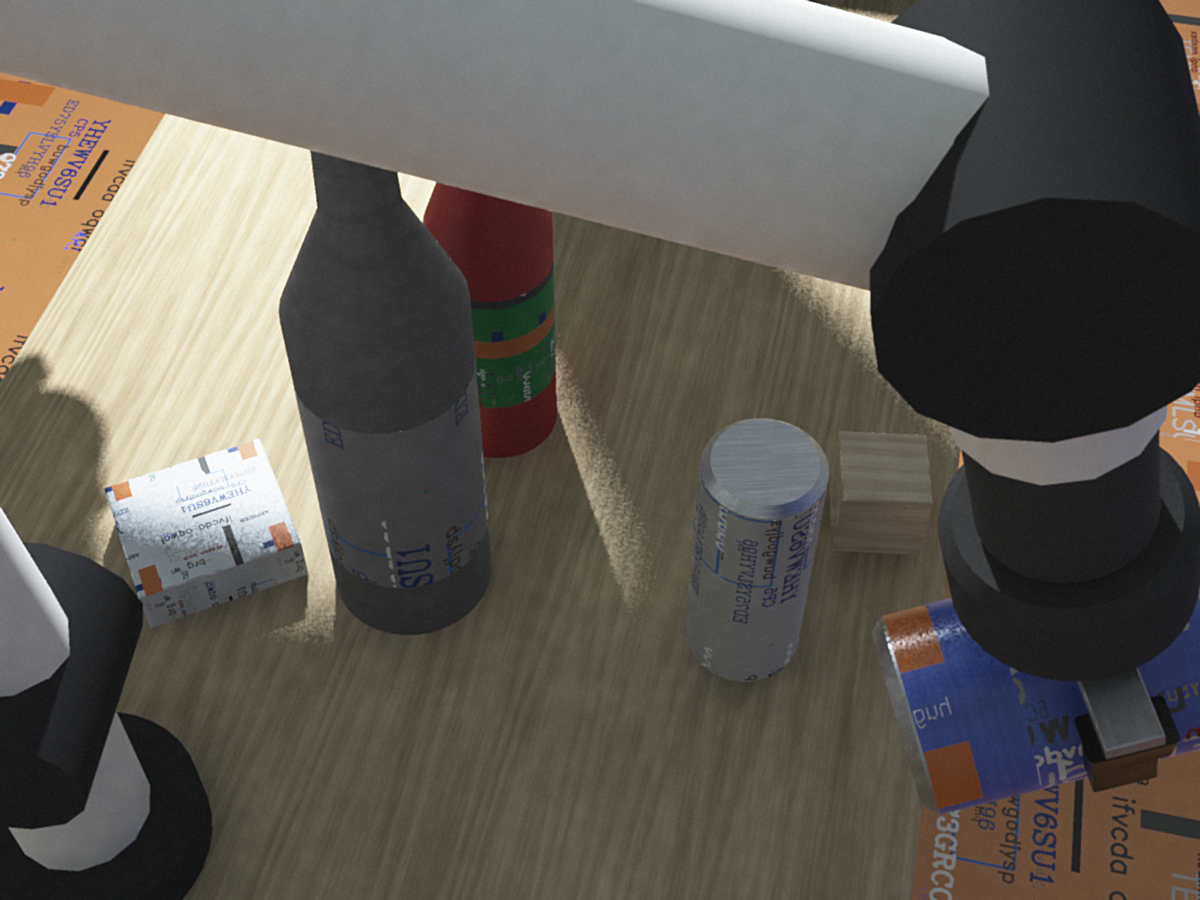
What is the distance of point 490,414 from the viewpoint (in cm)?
80.4

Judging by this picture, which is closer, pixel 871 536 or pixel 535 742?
pixel 535 742

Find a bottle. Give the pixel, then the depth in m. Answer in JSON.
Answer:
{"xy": [388, 403], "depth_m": 0.633}

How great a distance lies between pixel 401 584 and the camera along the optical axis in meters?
0.730

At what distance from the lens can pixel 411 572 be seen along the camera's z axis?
28.46 inches

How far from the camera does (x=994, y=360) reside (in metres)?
0.338

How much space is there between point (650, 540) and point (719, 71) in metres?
0.494

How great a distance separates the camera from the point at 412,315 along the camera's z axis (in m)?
0.613

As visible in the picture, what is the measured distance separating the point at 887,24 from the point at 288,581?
0.512 metres

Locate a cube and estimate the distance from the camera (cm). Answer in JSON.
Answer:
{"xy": [879, 493], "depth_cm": 76.4}

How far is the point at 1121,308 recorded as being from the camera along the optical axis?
323 mm

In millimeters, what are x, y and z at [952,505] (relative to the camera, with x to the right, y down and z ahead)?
(101, 16, 460)

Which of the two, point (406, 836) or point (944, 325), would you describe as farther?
point (406, 836)

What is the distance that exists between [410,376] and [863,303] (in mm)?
358

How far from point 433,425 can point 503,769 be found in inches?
6.60

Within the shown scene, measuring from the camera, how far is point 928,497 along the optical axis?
0.763m

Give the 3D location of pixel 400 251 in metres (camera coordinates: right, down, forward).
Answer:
(-0.074, -0.074, 0.602)

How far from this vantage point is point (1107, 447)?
38.2cm

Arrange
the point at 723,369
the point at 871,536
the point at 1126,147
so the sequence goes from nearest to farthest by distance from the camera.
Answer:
the point at 1126,147, the point at 871,536, the point at 723,369
